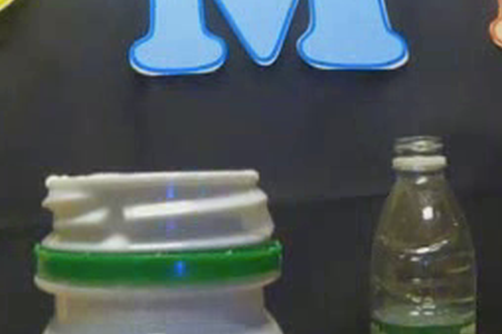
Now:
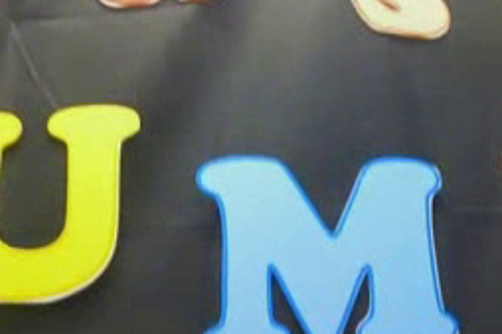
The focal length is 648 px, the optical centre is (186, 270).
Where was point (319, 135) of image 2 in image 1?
out of view
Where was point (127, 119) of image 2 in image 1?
out of view
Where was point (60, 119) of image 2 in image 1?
out of view
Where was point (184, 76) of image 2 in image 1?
out of view
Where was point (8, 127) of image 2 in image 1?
out of view
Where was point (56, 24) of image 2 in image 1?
out of view
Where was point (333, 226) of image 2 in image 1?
out of view
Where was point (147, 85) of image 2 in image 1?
out of view
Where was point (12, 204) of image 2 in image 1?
out of view
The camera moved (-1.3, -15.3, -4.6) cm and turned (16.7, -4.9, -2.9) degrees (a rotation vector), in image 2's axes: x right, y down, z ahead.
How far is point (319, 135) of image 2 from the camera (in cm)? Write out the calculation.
Same point in image 1: out of view, so can't triangulate
Estimated depth ≈ 81.9 cm
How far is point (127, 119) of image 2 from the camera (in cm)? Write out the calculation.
Same point in image 1: out of view, so can't triangulate
Estimated depth ≈ 81.5 cm
